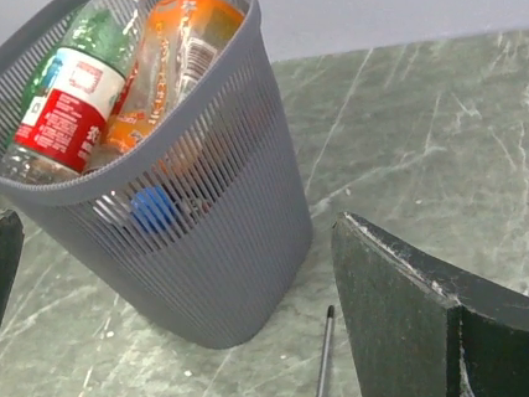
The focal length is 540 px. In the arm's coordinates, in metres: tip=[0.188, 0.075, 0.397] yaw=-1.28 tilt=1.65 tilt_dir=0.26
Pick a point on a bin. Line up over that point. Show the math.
Bin: at (218, 232)
Going straight down, the gripper lands: below the image
Gap right in the image ≈ -0.066 m
Gap up in the image ≈ 0.171 m
Image right, in the arm's axes = (cos(yaw), sin(yaw)) = (cos(-1.28), sin(-1.28)) = (0.287, -0.958)
Image up, in the arm's axes = (-sin(yaw), cos(yaw)) = (0.958, 0.287)
Move = gap right × image right + gap up × image up = -0.066 × (0.287, -0.958) + 0.171 × (0.958, 0.287) = (0.145, 0.112) m
Goal = tip + move = (0.188, 0.075) + (0.145, 0.112) = (0.333, 0.187) m
Distance to move = √(0.145² + 0.112²) = 0.183 m
Lined up before moving (within 0.02 m)? 0.183 ≥ 0.02, so no
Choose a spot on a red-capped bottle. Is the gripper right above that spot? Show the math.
Red-capped bottle: at (71, 89)
Going straight down, the gripper lands: below the image
Gap right in the image ≈ -0.144 m
Gap up in the image ≈ 0.251 m
Image right, in the arm's axes = (cos(yaw), sin(yaw)) = (cos(-1.28), sin(-1.28)) = (0.287, -0.958)
Image up, in the arm's axes = (-sin(yaw), cos(yaw)) = (0.958, 0.287)
Move = gap right × image right + gap up × image up = -0.144 × (0.287, -0.958) + 0.251 × (0.958, 0.287) = (0.199, 0.210) m
Goal = tip + move = (0.188, 0.075) + (0.199, 0.210) = (0.387, 0.285) m
Distance to move = √(0.199² + 0.210²) = 0.289 m
Lined up (within 0.02 m)? 0.289 ≥ 0.02, so no
